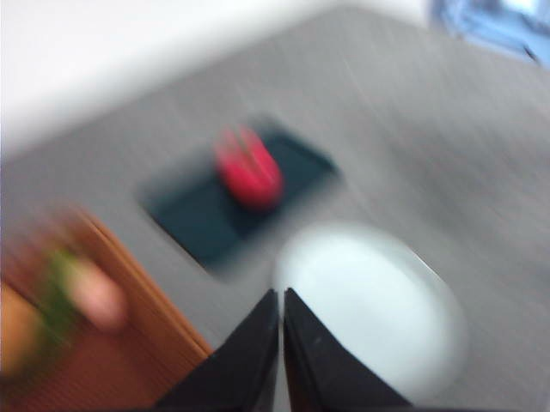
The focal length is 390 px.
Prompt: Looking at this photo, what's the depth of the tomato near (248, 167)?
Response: 56.7 centimeters.

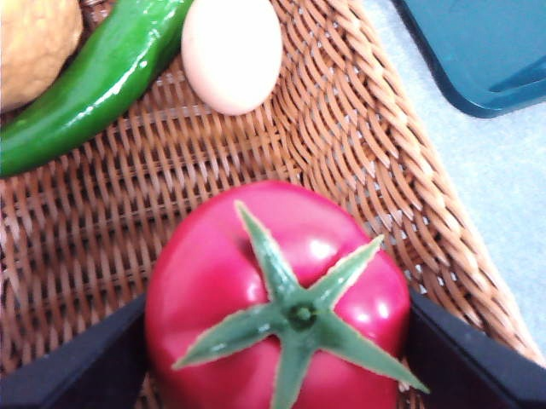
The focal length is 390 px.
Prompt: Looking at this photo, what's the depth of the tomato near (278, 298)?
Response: 8.2 centimeters.

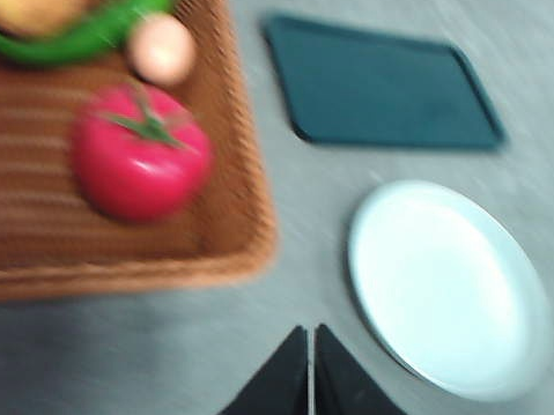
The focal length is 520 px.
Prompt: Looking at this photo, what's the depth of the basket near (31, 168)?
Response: 35.1 centimeters.

